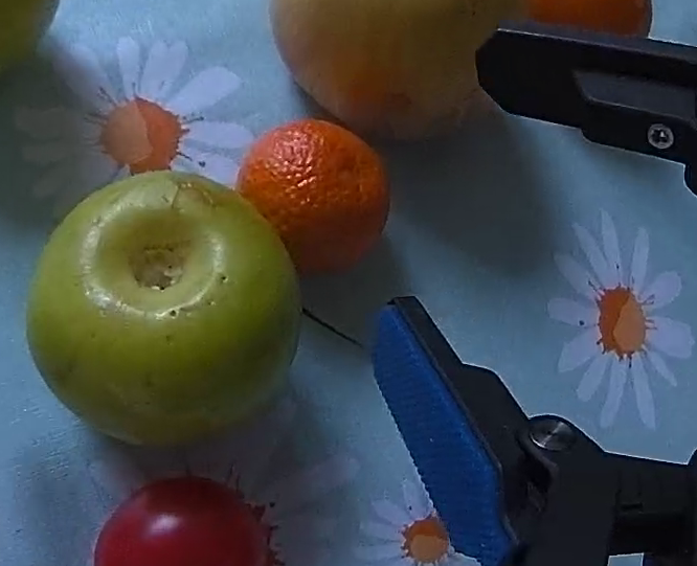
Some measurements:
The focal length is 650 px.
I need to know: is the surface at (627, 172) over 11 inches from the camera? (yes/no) no
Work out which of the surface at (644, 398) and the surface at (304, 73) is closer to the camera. surface at (304, 73)
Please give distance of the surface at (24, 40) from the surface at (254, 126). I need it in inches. 2.6
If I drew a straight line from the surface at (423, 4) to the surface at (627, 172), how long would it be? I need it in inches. 4.7
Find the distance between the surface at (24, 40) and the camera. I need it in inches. 5.2
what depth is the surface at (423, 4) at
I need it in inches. 5.3
